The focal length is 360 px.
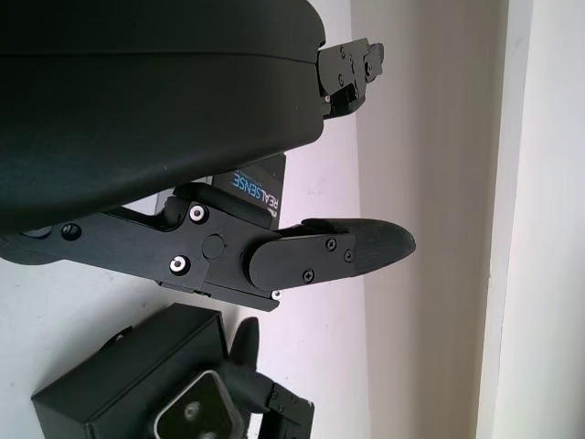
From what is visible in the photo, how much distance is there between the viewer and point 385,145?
0.457 m

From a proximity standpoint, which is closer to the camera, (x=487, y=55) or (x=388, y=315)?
(x=487, y=55)

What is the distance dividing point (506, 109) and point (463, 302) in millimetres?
240

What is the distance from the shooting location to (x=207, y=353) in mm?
183

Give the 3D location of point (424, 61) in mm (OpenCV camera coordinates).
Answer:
(153, -178, 409)

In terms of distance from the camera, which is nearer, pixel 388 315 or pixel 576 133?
pixel 576 133

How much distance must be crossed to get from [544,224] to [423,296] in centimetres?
16.9

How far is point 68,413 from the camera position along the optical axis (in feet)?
0.418

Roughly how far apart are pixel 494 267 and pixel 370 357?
0.776 feet

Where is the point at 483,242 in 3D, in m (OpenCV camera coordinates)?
(0.230, 0.032, 0.429)

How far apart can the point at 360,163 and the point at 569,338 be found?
0.336 m

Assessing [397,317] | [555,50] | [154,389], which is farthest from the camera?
[397,317]

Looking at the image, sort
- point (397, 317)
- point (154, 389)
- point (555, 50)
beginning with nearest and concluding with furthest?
point (154, 389), point (555, 50), point (397, 317)

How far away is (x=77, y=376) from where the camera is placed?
0.474 ft

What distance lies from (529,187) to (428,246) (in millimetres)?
133

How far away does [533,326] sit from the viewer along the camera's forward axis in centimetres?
44.8

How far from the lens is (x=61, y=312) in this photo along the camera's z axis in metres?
0.144

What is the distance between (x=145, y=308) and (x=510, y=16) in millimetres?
423

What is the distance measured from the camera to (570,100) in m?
0.368

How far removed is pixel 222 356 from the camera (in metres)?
0.195

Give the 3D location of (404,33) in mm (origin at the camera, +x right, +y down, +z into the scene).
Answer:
(130, -211, 410)

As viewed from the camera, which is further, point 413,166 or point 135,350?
point 413,166

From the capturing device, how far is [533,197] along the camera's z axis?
405 millimetres
